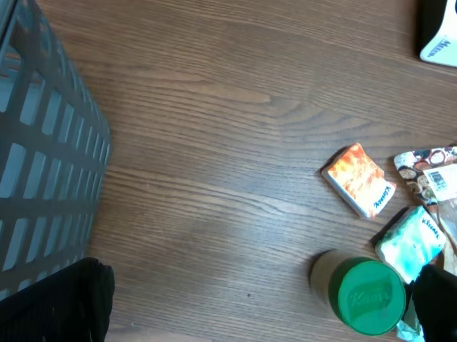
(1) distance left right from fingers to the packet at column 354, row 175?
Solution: right 0.11 m
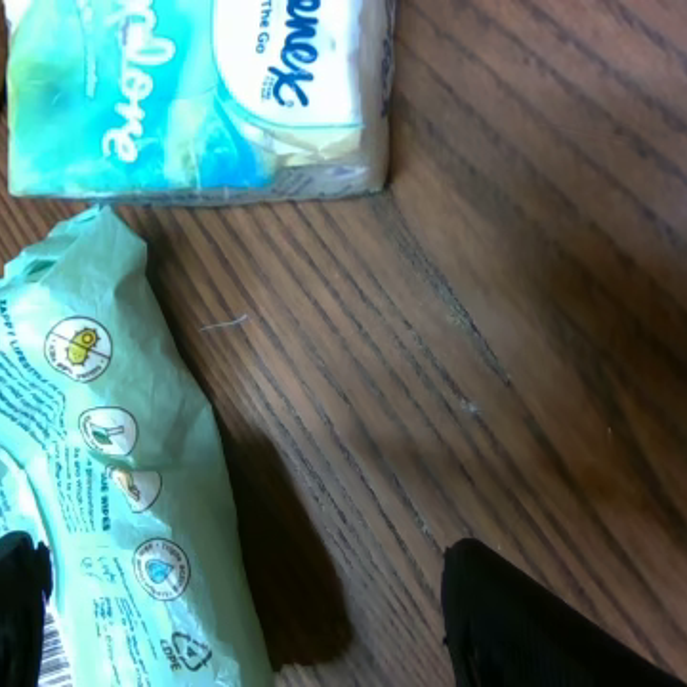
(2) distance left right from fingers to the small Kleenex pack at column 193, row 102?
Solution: left 0.01 m
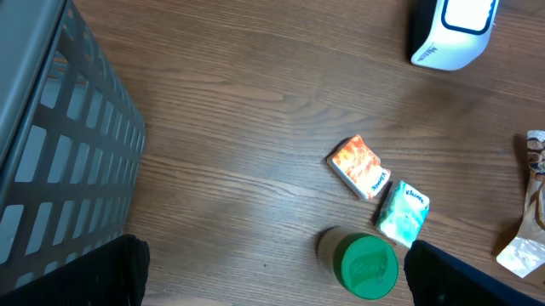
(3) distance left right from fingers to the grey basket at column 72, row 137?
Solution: left 0.12 m
